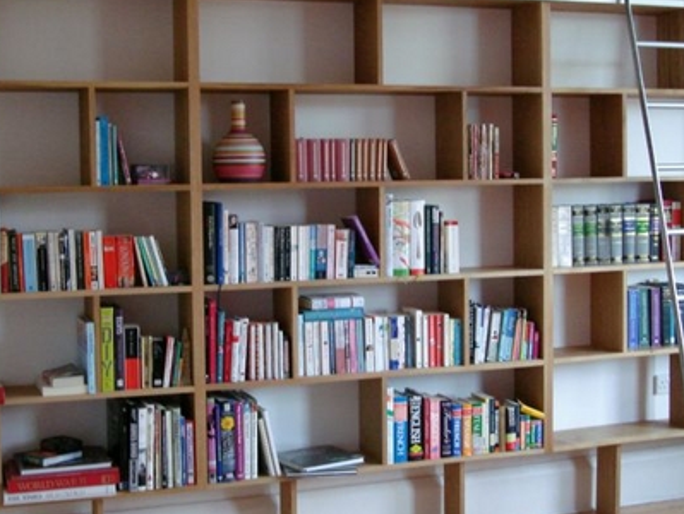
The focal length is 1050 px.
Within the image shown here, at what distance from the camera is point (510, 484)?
4.59 meters

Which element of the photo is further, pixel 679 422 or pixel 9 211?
pixel 679 422

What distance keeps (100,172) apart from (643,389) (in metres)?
2.62

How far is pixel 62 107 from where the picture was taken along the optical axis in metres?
3.94

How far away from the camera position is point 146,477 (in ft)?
12.6

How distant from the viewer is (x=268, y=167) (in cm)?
415

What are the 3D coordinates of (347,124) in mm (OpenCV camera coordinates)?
(21, -542, 4276)

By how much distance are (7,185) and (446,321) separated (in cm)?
177

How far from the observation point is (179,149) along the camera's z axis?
4017 mm

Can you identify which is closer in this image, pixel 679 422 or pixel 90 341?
pixel 90 341

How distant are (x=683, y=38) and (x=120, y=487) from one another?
302cm

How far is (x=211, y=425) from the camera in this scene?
155 inches

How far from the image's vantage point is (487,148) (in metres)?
4.27

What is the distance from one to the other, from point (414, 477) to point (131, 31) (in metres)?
2.15

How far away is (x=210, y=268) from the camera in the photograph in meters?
3.90

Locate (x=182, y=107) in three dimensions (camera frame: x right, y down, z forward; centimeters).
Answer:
(-60, -56, 393)

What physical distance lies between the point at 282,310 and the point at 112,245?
0.71 m

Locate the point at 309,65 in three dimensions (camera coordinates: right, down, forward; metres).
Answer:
(-0.13, -0.77, 4.23)

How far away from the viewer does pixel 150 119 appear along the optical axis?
4028 mm

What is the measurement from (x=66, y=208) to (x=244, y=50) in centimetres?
93
